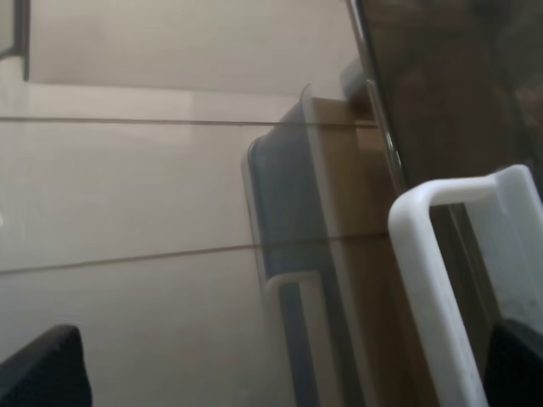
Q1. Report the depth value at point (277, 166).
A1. 0.278 m.

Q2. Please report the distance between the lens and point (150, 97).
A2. 0.248 m.

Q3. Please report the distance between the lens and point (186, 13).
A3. 0.205 m.

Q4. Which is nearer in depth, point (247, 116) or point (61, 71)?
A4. Point (61, 71).

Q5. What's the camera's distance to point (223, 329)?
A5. 0.249 m.

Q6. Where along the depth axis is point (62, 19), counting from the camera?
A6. 0.191 m.

